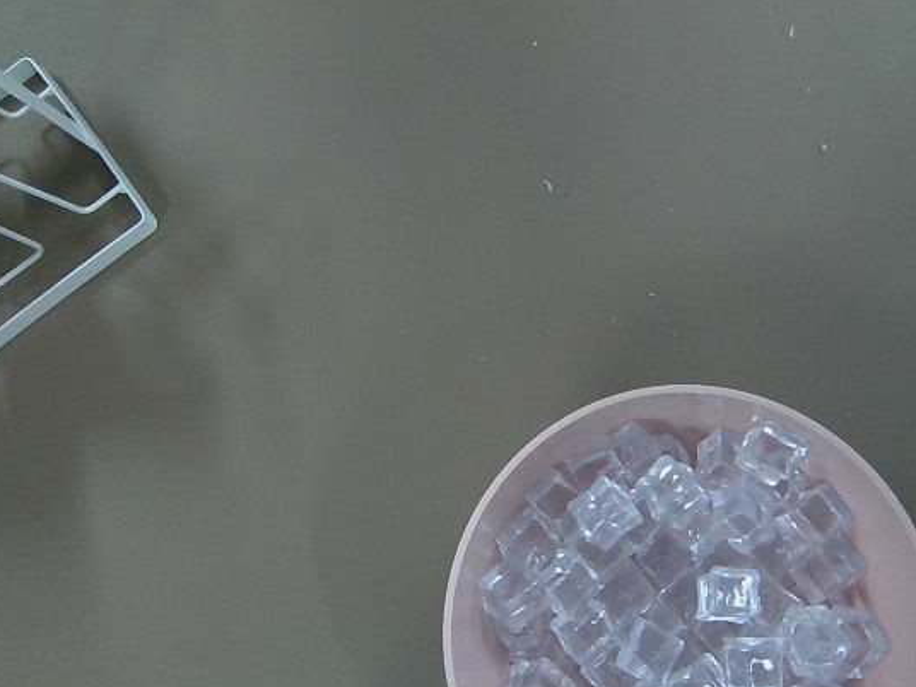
To grasp the ice at (728, 590), the gripper must open about 1.0 in.
The ice at (728, 590) lies at roughly 13.8 in from the camera.
